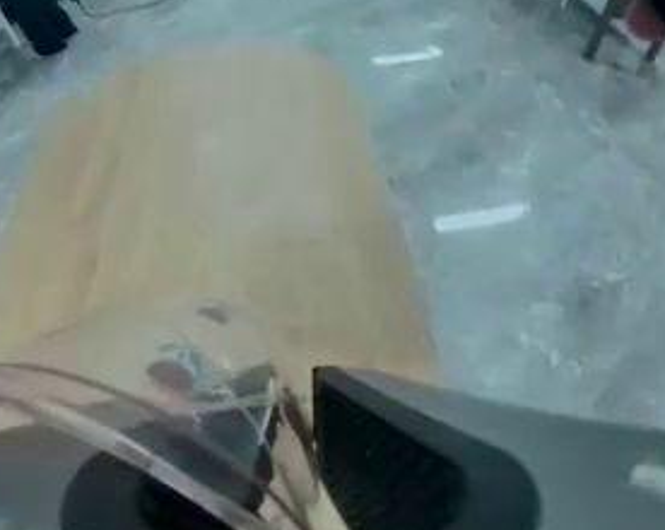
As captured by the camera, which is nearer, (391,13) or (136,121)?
(136,121)

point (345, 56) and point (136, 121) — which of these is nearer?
point (136, 121)

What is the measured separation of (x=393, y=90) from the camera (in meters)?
1.105

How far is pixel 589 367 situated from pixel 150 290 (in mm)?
881

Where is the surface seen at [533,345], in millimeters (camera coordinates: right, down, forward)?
(437, 186, 771)

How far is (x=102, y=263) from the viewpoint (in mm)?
348

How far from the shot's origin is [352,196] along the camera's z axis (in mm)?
390

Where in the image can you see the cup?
(138, 430)

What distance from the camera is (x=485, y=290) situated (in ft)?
2.704

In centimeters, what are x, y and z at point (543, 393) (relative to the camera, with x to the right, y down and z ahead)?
(44.0, 28.0, 72.9)

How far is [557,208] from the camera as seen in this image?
0.911 metres

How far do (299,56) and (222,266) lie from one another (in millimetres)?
361

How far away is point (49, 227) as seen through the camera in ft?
1.193

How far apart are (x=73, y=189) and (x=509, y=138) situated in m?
1.109

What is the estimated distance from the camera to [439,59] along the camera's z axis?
1176 millimetres

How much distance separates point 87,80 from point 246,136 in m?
1.330

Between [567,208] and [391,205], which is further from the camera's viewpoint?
[567,208]

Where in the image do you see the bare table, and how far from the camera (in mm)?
(198, 186), 391 mm

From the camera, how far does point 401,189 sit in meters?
0.938
